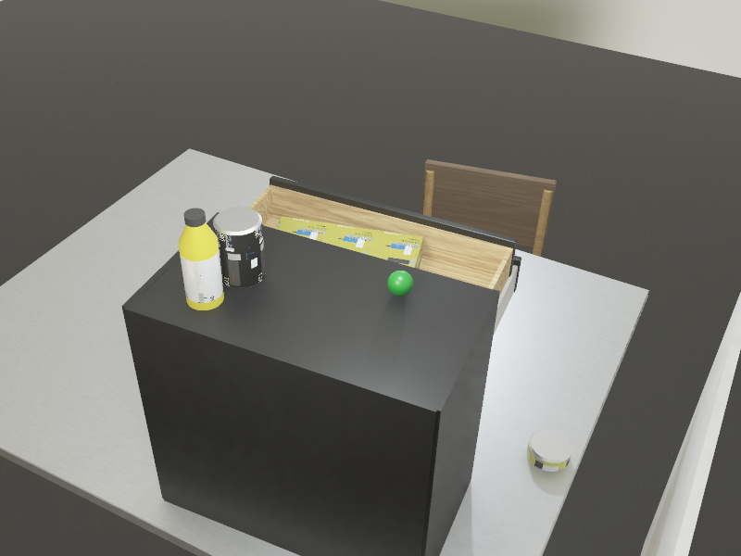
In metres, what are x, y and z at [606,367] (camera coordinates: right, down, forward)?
(0.524, 0.199, 1.891)

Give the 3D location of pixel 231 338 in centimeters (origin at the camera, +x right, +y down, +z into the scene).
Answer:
(-20.4, 8.9, 124.5)

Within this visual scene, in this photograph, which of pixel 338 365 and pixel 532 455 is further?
pixel 532 455

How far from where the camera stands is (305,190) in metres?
1.594

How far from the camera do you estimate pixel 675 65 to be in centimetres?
535.9

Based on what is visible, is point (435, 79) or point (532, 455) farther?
point (435, 79)

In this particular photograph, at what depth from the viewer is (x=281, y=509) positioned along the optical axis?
4.727 ft

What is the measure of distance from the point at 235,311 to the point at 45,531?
171.1 centimetres

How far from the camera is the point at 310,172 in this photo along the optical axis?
14.011ft

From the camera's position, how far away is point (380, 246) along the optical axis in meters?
1.499

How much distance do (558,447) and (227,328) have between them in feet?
2.466

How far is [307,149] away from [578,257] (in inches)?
60.46

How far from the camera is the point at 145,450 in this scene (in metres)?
1.679

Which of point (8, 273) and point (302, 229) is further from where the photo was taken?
point (8, 273)

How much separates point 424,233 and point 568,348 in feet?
1.935

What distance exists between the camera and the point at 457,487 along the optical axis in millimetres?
1488

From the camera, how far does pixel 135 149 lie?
4407 mm
